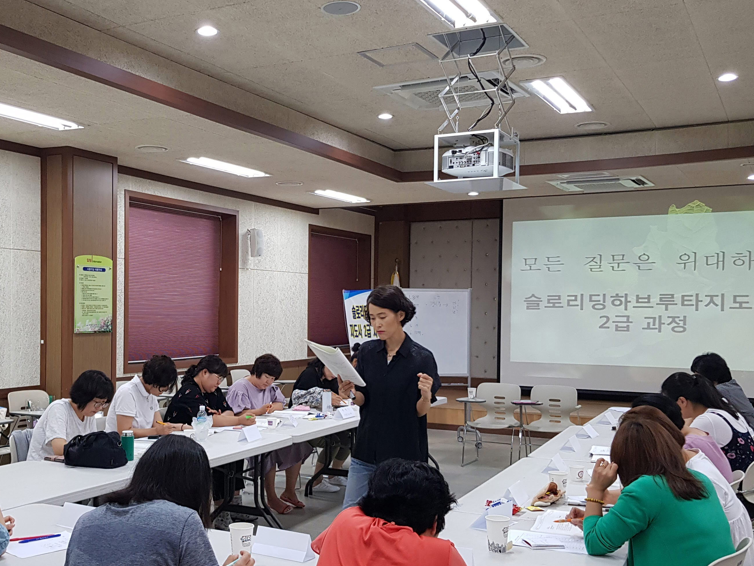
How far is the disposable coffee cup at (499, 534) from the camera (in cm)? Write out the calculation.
Endpoints: (498, 515), (497, 552)
Real size ≈ 13.3 cm
Apparent size = √((498 − 497)² + (552 − 515)²) = 37 px
Focal length ≈ 870 px
Distance from the camera = focal length × real size / apparent size = 870 × 13.3 / 37 = 312.7 cm
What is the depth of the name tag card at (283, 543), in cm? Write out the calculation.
Endpoints: (253, 543), (314, 553)
Real size ≈ 21.6 cm
Apparent size = √((314 − 253)² + (553 − 543)²) = 62 px
Distance from the camera = focal length × real size / apparent size = 870 × 21.6 / 62 = 303.1 cm
